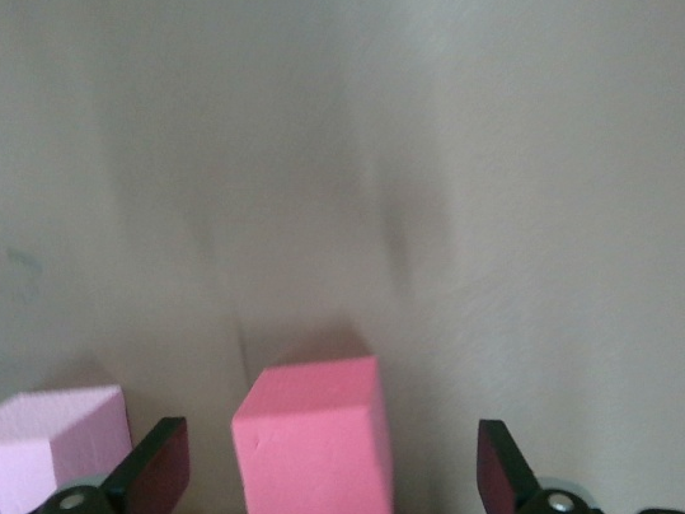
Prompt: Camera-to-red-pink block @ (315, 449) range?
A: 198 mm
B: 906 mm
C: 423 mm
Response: A

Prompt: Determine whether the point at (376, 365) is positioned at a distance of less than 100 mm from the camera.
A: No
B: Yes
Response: A

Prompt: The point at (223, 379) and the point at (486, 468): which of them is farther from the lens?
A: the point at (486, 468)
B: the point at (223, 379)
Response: B

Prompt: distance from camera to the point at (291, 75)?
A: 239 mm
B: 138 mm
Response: A

